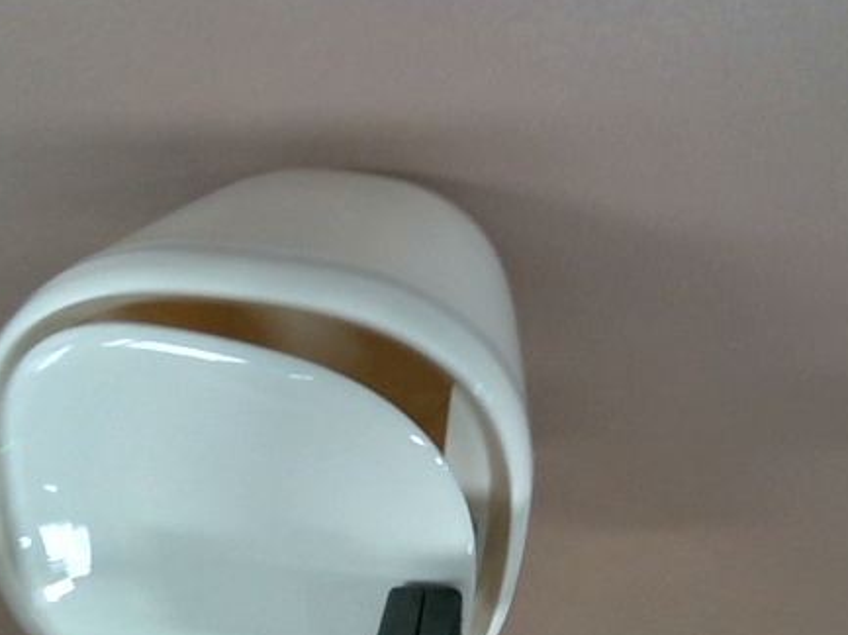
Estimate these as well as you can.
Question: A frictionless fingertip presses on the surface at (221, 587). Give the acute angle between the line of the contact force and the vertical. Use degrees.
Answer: 4°

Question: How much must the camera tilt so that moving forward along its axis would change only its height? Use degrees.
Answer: 24°

